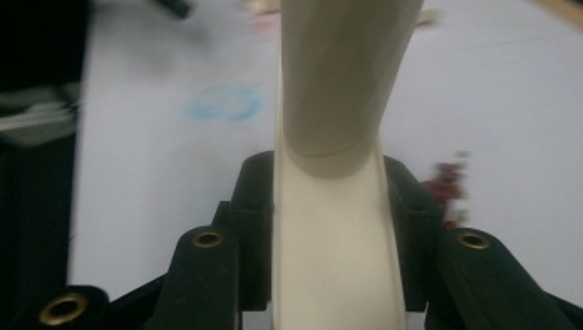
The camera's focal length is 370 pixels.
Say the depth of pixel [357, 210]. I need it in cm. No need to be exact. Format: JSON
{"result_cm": 9}
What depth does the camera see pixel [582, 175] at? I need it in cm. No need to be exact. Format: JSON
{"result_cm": 25}
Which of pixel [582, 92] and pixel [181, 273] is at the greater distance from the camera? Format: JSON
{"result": "pixel [582, 92]"}
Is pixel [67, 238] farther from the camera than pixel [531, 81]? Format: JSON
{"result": false}
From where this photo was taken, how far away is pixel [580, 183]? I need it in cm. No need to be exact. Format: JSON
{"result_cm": 24}
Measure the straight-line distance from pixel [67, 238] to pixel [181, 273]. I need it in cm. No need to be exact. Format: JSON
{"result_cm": 21}
